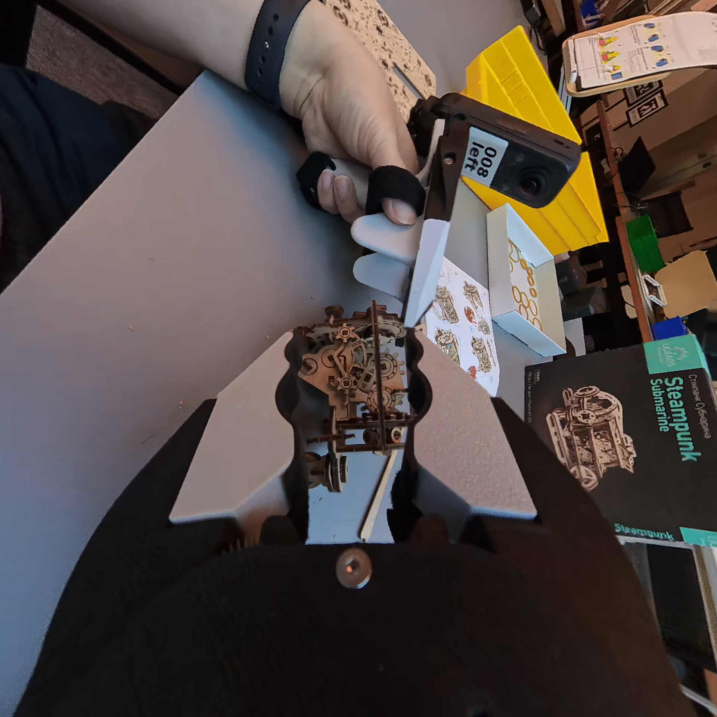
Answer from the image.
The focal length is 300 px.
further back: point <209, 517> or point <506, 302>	point <506, 302>
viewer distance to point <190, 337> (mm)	171
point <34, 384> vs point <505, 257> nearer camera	point <34, 384>
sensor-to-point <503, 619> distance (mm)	44
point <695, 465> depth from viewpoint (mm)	267
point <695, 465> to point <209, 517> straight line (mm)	393
